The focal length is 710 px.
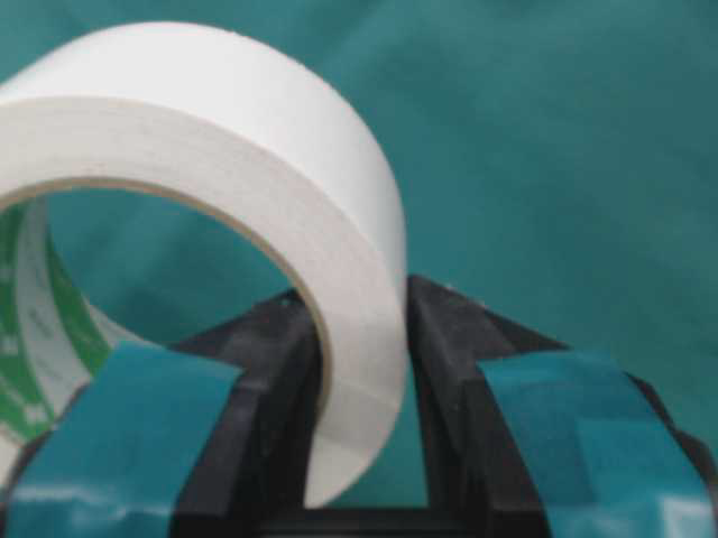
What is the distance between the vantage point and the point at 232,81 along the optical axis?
0.118 metres

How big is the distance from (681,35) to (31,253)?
0.239 meters

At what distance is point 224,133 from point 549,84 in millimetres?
206

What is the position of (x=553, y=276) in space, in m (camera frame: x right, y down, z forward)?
(0.082, 0.005, 0.282)

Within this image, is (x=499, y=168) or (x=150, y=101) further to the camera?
(x=499, y=168)

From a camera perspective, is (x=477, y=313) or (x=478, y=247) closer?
(x=477, y=313)

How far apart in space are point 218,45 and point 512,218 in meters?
0.182

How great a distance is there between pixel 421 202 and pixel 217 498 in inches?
9.30

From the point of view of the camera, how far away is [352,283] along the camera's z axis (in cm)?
11.7

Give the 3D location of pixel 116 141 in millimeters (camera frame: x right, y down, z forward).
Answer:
(-34, -18, 106)

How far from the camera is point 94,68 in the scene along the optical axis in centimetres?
11.2

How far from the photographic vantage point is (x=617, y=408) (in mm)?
79

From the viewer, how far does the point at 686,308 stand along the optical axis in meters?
0.270

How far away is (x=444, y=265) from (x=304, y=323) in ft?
0.600

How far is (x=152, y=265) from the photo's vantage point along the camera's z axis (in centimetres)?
33.4

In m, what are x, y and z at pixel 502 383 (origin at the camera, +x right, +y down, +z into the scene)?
(0.018, 0.014, 0.084)

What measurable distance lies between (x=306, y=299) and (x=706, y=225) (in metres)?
0.206

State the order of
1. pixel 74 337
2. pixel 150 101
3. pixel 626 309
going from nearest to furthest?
pixel 150 101, pixel 74 337, pixel 626 309

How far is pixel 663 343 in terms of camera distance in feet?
0.894

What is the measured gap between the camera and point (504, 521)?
0.219 feet

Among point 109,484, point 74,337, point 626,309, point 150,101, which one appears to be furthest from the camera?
point 626,309

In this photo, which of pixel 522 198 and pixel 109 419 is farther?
pixel 522 198

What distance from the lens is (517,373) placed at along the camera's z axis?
0.283 feet
